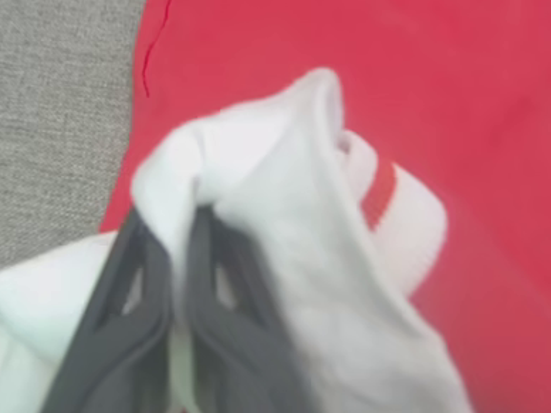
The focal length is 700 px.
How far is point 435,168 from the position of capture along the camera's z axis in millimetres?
204

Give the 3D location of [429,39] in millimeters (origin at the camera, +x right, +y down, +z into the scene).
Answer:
(51, -57, 236)

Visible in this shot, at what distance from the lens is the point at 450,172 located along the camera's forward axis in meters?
0.205

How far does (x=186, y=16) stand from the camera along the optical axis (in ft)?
0.699

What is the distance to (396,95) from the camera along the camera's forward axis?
0.216 meters

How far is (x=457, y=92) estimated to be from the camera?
0.225 m

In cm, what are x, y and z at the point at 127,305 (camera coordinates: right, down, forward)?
(-1.8, 1.2, 8.4)

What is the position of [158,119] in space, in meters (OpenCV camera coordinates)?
(-0.032, -0.023, 0.184)

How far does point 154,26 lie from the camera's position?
20.6 centimetres

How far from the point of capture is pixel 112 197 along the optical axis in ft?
0.553

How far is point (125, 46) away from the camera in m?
0.200

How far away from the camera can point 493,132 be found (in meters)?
0.221
